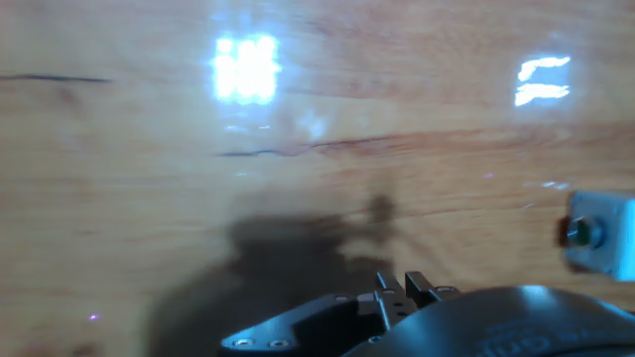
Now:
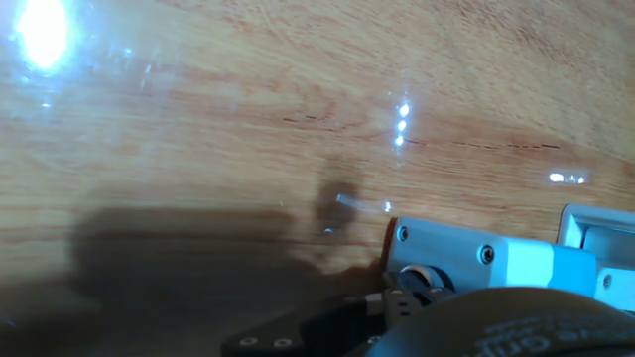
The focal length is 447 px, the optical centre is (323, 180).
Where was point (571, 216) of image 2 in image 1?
out of view
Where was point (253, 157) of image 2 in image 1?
[498, 166]
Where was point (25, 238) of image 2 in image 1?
[410, 214]
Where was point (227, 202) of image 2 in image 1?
[488, 190]
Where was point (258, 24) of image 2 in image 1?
[494, 101]
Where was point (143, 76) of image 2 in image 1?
[447, 138]
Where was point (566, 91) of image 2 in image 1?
out of view
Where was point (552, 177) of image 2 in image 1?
out of view
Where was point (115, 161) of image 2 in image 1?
[439, 177]
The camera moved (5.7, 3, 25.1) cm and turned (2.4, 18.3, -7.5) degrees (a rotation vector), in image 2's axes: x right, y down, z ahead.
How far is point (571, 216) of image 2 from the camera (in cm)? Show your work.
Same point in image 1: out of view, so can't triangulate
Depth ≈ 31.9 cm
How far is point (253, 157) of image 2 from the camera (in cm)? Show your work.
Same point in image 1: (498, 166)
Lens distortion: small
With the camera's turn undone = (498, 166) rotated by (-2.4, -18.3, 7.5) degrees = (347, 198)
Disparity in x = 347 - 253 = 94 px
Pixels from centre = 347 - 323 = 24 px
Depth = (focal length · move right - pixels from centre · move ahead) / disparity = (447 · 5.7 - 24 · 25.1) / 94 = (2547.9 - 602.4) / 94 = 1945.5 / 94 = 20.7 cm
